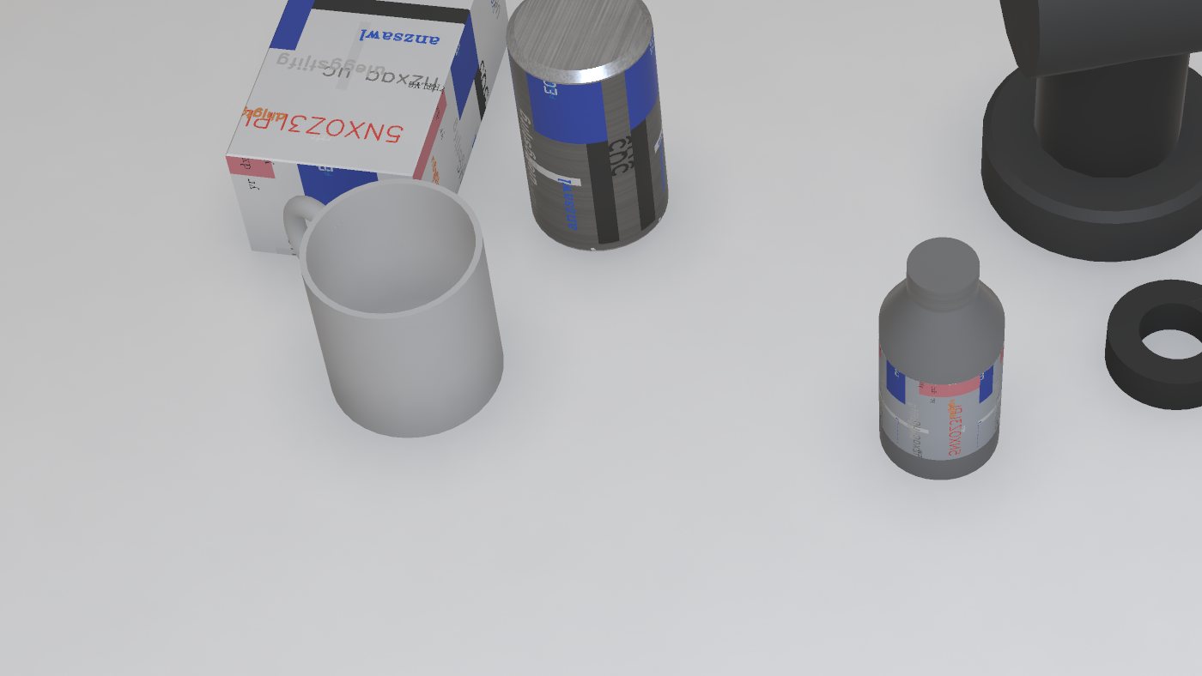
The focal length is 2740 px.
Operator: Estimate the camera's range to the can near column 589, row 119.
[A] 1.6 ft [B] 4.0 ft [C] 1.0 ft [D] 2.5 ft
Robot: B
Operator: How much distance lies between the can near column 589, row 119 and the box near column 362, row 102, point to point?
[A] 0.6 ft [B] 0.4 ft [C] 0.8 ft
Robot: B
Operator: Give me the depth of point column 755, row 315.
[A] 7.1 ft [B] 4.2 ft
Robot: B
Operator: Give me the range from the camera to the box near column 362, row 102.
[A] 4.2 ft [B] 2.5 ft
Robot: A
